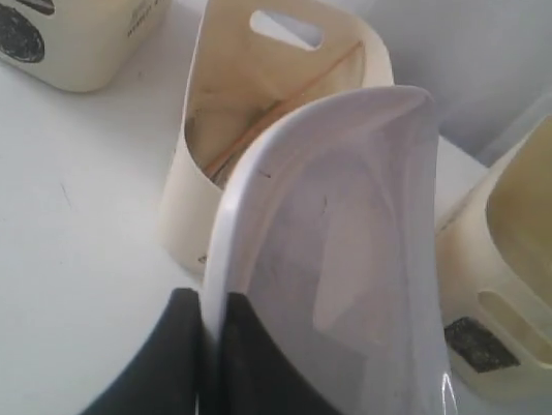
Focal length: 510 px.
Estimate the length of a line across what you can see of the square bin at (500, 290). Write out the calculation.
True span ≈ 21.6 cm
Edge pixels: (494, 164), (494, 398)
Span in the image = 398 - 164 = 234 px
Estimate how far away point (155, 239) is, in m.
0.481
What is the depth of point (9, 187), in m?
0.471
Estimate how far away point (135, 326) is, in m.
0.430
